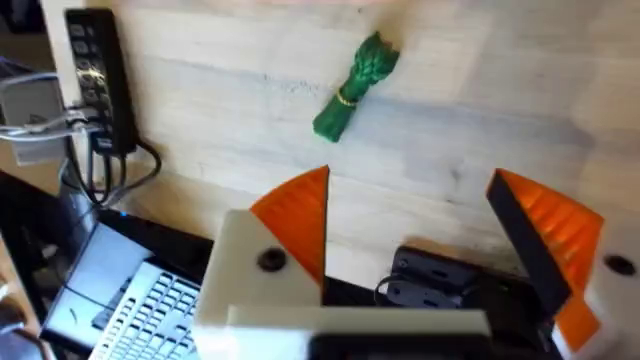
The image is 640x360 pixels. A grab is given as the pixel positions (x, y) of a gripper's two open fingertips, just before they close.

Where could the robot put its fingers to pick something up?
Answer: [[336, 75], [373, 107]]

